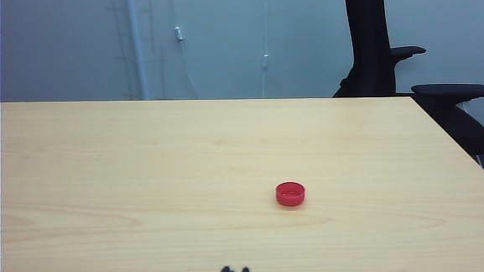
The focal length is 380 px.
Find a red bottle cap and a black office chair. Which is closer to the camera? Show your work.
Red bottle cap: pixel (290, 194), depth ≈ 42.3 cm
Black office chair: pixel (377, 28), depth ≈ 122.5 cm
Comparison: 42.3 < 122.5
Answer: red bottle cap
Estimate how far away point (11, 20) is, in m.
1.798
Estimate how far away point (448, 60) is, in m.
1.899
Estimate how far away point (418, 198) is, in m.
0.425
